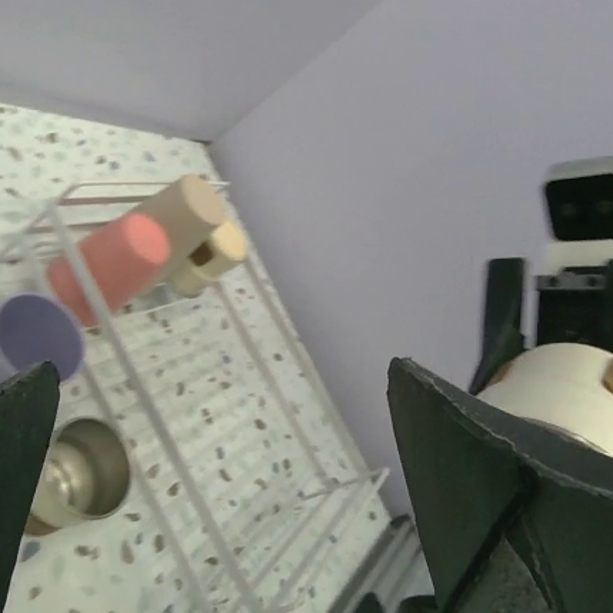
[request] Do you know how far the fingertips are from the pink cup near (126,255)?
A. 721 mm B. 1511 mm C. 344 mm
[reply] C
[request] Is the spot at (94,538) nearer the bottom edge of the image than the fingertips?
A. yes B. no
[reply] A
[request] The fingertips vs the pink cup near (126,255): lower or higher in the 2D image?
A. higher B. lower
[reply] B
